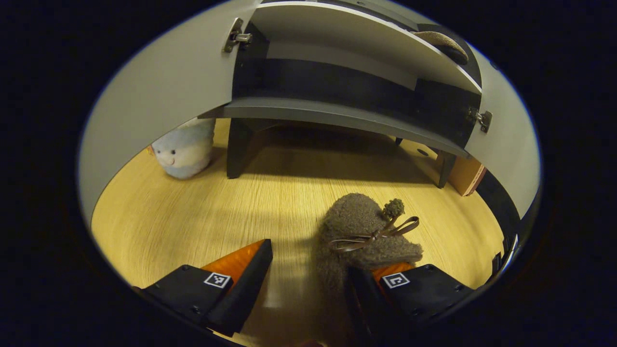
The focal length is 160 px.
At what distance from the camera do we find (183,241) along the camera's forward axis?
4.91 inches
